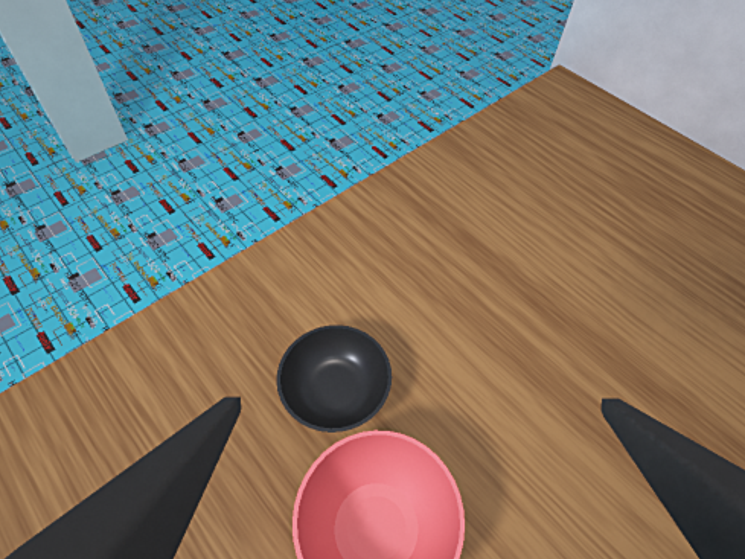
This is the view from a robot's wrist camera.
How far must I translate sideways so my jaws align with the bowl @ column 334, row 378 in centimetres?
Answer:
left 5.3 centimeters
How far must I translate sideways so my jaws align with the bowl @ column 378, row 526 in centimetres?
Answer:
left 1.5 centimeters
How far must I translate sideways so my jaws align with point column 492, row 250 in centimetres?
Answer:
right 10.0 centimeters
